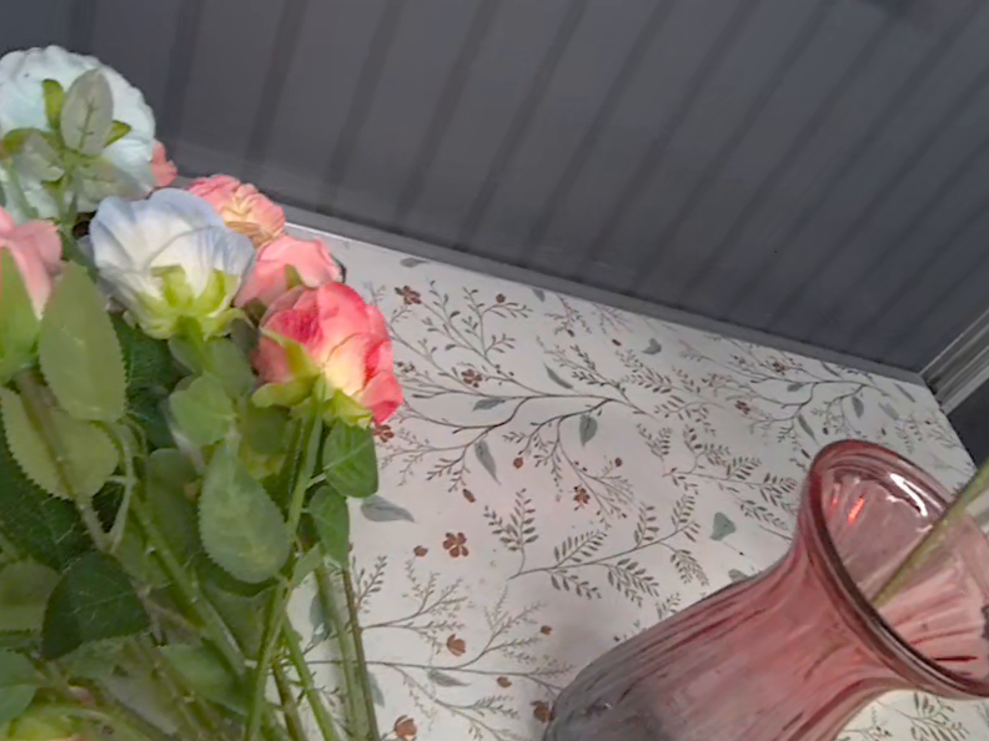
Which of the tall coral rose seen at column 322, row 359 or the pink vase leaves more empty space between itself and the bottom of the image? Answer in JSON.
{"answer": "the tall coral rose"}

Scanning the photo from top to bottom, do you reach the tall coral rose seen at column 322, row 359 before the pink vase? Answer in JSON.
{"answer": "yes"}

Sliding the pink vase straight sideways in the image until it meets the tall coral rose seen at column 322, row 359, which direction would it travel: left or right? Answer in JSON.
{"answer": "left"}

